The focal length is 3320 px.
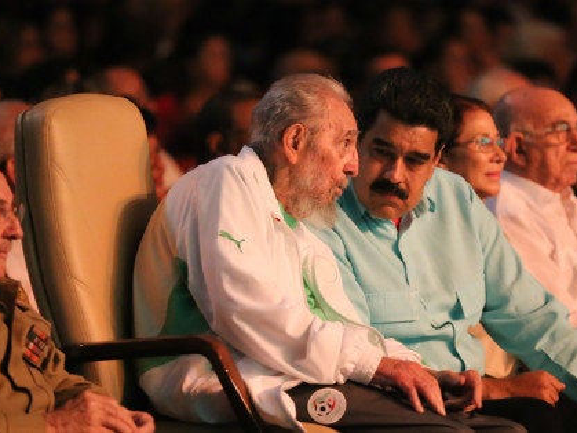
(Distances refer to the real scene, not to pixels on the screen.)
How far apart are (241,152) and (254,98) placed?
354cm

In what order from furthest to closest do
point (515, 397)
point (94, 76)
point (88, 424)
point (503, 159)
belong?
point (94, 76) > point (503, 159) > point (515, 397) > point (88, 424)

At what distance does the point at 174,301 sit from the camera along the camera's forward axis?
7.88 meters

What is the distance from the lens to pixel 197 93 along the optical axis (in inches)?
651

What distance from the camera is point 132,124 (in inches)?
339

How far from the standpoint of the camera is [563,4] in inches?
886

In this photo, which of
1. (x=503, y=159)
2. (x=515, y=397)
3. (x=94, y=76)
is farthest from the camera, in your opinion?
(x=94, y=76)

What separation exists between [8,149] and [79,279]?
1.89 meters

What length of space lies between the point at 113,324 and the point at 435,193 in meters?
1.54

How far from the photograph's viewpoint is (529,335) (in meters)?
9.34

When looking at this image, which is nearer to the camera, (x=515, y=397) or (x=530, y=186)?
(x=515, y=397)

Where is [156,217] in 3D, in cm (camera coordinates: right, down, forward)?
(-32, 0, 804)

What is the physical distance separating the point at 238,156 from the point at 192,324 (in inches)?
17.2

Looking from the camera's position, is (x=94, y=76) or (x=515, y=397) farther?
(x=94, y=76)

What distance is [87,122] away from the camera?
8.26 metres

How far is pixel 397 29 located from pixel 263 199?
1259 cm

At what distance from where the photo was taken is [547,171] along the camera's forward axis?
1095 centimetres

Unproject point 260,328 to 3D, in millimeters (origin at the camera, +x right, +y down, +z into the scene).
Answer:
(-63, 256, 7576)

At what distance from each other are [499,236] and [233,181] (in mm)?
1832

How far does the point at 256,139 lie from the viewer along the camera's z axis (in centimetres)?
821

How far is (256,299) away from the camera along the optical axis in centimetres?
756

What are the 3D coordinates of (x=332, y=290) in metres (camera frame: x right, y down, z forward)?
(0.11, 0.18, 8.09)
